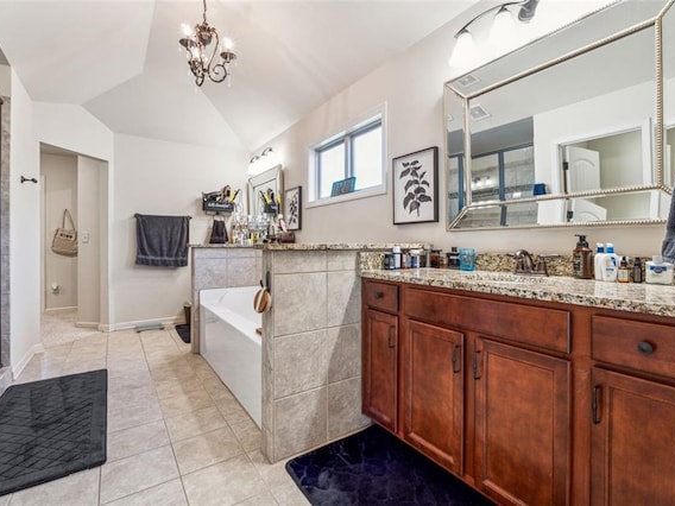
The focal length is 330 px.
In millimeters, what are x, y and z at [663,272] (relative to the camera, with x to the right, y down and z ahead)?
(1271, 77, 1256)

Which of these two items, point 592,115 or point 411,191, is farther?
point 411,191

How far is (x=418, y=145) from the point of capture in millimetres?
2361

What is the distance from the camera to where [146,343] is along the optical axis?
3.68 m

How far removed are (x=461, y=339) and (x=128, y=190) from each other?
4576 mm

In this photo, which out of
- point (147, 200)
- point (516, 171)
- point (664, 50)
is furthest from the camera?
point (147, 200)

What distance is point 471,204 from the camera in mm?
2005

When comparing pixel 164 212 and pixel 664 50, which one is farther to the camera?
pixel 164 212

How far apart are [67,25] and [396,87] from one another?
8.63 ft

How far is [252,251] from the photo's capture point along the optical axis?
11.9ft

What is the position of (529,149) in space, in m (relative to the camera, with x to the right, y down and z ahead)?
(1.03, -0.55, 1.75)

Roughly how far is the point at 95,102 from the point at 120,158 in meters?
0.68

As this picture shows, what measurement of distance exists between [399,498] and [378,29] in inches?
112

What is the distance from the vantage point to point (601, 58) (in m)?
1.48

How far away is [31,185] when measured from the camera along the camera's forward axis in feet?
10.6

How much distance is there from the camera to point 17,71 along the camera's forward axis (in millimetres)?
2908

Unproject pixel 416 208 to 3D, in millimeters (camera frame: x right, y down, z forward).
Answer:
(569, -318, 2367)

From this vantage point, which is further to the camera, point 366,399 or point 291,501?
point 366,399

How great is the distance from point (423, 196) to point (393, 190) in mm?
321

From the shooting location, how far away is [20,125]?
303 centimetres

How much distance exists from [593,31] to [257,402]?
8.39 ft

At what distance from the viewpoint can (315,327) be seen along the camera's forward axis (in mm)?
1760

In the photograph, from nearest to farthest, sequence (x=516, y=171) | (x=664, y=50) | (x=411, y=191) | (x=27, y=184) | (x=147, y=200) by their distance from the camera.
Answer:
(x=664, y=50) < (x=516, y=171) < (x=411, y=191) < (x=27, y=184) < (x=147, y=200)
